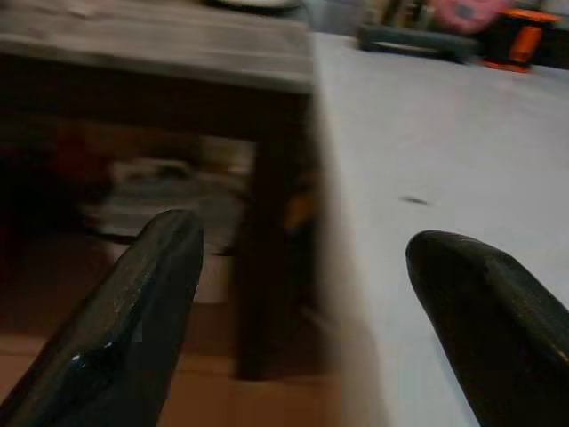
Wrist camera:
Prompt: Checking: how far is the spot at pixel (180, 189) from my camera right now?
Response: It's roughly 94 cm from the lens.

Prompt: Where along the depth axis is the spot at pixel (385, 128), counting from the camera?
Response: Estimated at 30 cm.

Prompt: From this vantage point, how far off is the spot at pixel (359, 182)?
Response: 22 cm.

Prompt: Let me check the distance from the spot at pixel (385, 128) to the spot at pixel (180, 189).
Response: Looks like 74 cm.

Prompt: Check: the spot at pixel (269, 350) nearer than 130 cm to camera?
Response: yes

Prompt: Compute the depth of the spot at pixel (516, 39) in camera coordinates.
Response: Roughly 58 cm from the viewpoint.

